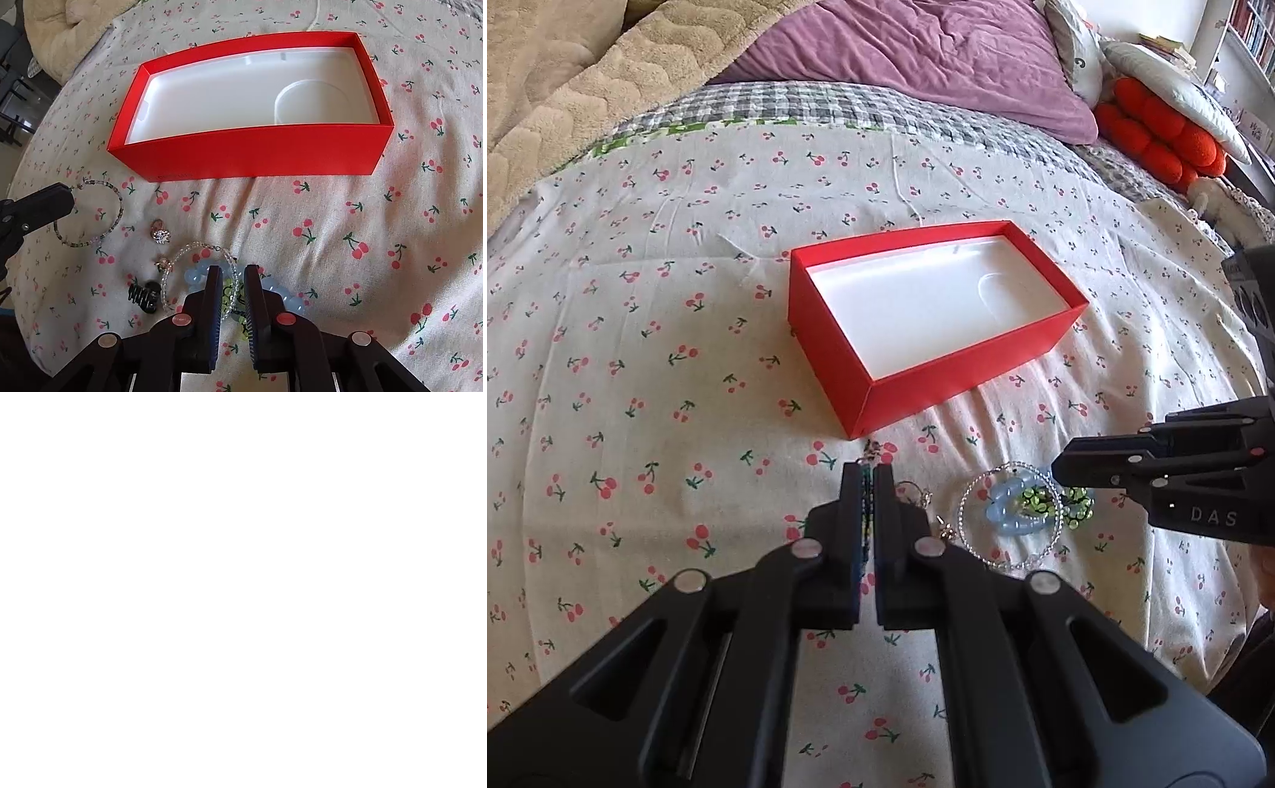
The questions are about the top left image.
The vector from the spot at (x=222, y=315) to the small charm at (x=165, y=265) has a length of 57 millimeters.
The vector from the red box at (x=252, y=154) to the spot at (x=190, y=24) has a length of 244 millimeters.
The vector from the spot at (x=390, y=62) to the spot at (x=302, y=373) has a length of 246 millimeters.
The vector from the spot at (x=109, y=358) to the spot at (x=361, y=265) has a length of 138 millimeters.
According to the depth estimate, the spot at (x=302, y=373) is 50 millimeters from the camera.
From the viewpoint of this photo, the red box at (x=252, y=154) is 146 millimeters away.
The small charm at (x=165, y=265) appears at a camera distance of 169 millimeters.
